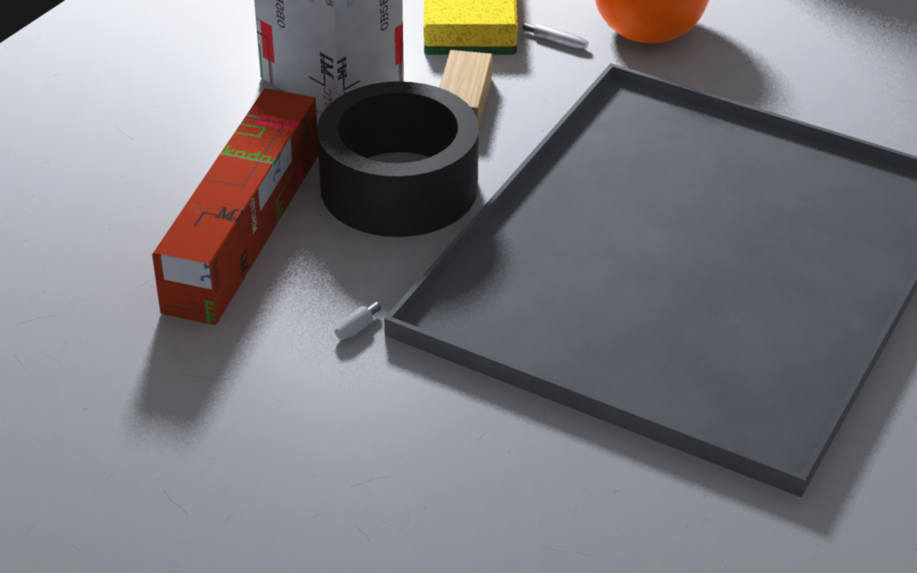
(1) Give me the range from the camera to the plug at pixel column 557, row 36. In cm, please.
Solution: About 126.2 centimetres
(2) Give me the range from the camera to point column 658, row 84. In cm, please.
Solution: About 121.2 centimetres
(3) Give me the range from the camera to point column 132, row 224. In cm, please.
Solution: About 110.9 centimetres
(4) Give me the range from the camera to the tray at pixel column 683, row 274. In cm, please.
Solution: About 107.1 centimetres
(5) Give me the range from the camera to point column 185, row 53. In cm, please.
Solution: About 125.7 centimetres
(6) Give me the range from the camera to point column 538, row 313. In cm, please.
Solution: About 104.3 centimetres
